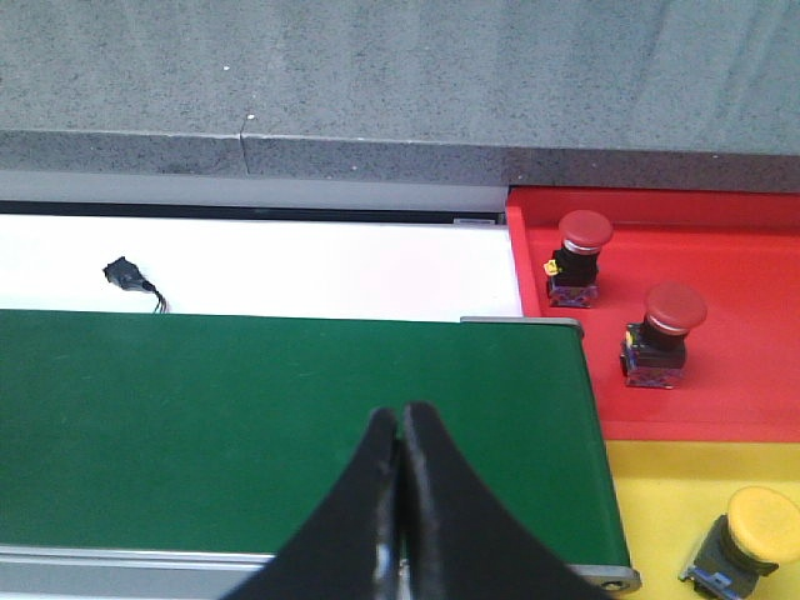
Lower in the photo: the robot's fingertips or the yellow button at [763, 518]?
the yellow button at [763, 518]
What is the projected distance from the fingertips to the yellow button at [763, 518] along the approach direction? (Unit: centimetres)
13.9
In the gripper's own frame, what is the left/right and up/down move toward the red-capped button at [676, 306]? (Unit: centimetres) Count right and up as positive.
[17.7, -7.9]
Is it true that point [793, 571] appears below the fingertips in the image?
yes
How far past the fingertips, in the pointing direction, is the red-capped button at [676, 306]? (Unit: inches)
10.4
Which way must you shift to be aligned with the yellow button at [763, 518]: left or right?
right
